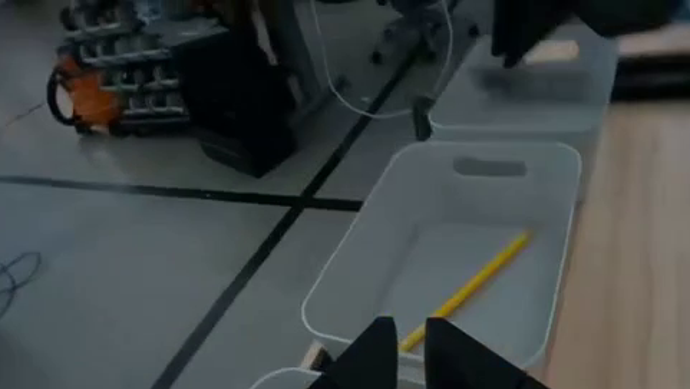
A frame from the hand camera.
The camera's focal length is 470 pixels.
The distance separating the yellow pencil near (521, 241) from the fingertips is 11 in.
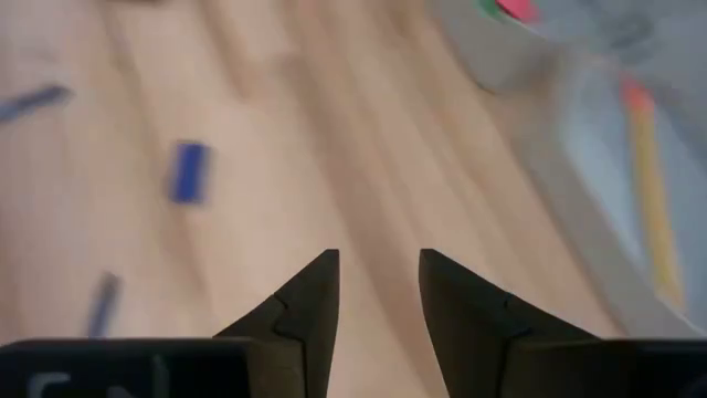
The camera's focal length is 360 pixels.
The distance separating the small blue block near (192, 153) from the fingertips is 9 in.
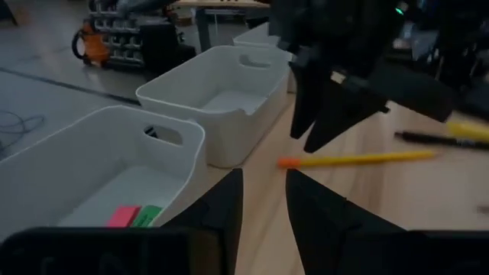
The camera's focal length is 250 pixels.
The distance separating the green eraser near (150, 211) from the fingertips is 7 in.
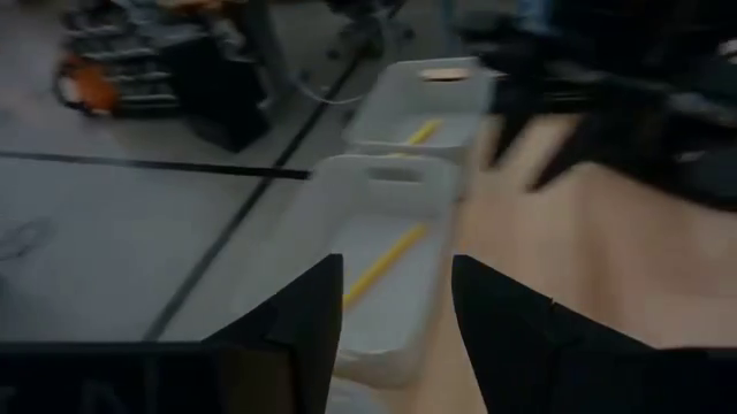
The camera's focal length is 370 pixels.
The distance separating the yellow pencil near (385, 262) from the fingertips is 10 in.
